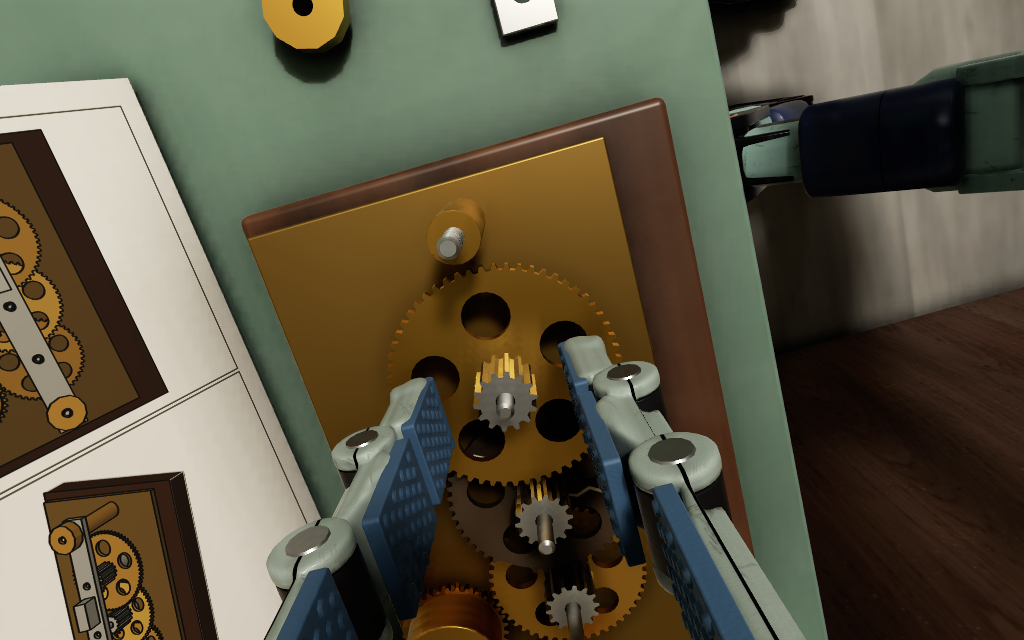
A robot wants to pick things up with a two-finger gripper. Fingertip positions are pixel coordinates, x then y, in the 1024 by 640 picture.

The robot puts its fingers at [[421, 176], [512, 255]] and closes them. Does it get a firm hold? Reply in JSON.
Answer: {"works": true}

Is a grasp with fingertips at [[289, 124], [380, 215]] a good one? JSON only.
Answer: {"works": false, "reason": "misses"}

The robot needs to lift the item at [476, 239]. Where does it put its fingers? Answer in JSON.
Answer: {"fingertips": [[408, 196], [511, 253]]}

